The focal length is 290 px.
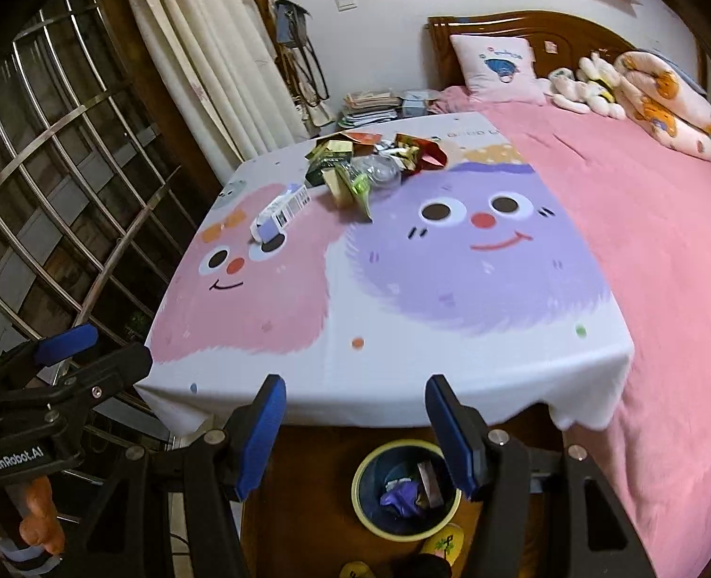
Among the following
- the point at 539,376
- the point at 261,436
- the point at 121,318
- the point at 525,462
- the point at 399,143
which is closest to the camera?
the point at 525,462

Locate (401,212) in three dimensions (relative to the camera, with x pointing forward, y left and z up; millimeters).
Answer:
(394, -65, 108)

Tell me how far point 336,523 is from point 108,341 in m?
0.81

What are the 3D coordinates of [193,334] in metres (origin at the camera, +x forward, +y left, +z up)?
(0.362, 0.232, -0.062)

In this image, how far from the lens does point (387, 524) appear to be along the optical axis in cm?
52.3

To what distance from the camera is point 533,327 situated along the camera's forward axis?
9.45 inches

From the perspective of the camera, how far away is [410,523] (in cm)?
55.0

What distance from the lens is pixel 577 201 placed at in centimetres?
49.6

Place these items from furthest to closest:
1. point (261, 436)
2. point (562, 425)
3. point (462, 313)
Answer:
point (562, 425), point (462, 313), point (261, 436)

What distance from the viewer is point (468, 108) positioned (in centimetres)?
91.8

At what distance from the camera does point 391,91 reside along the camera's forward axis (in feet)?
3.70

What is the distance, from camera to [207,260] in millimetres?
465

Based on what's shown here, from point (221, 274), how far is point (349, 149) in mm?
319

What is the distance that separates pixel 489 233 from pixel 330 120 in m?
1.01

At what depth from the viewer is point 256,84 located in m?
0.73

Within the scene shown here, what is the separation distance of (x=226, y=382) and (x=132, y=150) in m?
0.77

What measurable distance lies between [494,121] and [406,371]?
96.4 centimetres

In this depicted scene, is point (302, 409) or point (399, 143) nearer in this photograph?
point (302, 409)

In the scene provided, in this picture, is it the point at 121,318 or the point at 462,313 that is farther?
the point at 121,318

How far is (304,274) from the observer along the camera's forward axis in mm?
368

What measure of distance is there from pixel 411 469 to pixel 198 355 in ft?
2.24

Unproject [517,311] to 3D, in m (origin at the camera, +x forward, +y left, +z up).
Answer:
(0.256, -0.162, -0.021)

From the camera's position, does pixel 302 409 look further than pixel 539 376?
Yes
